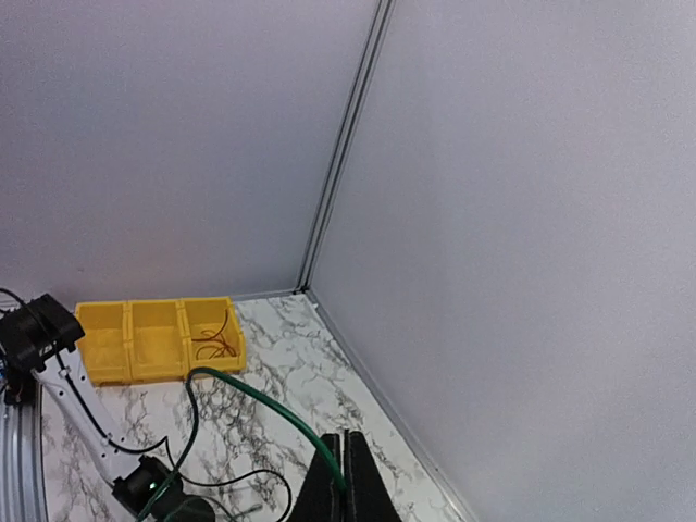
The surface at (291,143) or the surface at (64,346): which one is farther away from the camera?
the surface at (291,143)
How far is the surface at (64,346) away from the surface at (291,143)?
67.8 centimetres
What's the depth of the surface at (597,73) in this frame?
39.6 centimetres
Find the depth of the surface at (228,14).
62.3 centimetres
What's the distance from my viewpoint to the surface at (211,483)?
53.9 centimetres
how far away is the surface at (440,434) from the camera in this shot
68.4 centimetres
